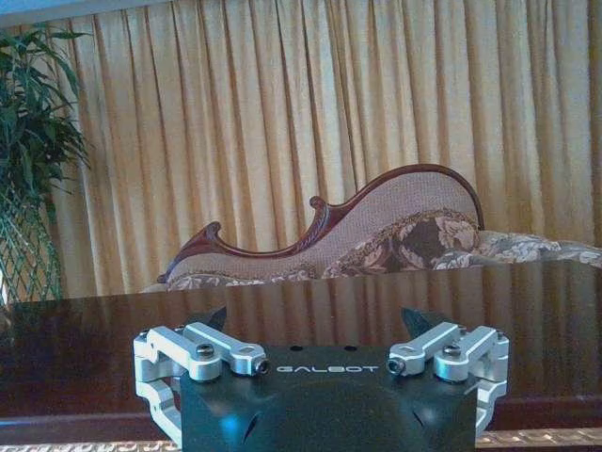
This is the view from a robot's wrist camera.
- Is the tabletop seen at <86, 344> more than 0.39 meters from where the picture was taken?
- yes
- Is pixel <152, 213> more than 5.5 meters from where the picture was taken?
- no
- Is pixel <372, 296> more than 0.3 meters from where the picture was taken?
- yes
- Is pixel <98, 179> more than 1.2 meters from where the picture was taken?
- yes
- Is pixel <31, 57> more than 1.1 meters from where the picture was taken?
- yes
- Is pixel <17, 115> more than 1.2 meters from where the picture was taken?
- yes
